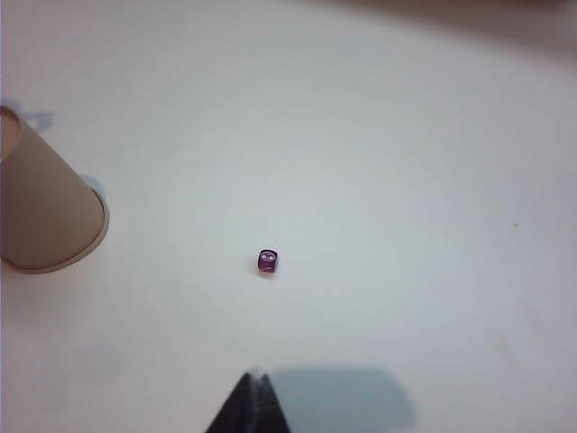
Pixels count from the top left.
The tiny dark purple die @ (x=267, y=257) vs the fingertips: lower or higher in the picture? higher
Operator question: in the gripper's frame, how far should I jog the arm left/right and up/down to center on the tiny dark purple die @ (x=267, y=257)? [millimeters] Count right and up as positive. (-12, -86)
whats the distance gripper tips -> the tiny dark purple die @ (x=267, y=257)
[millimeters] 180
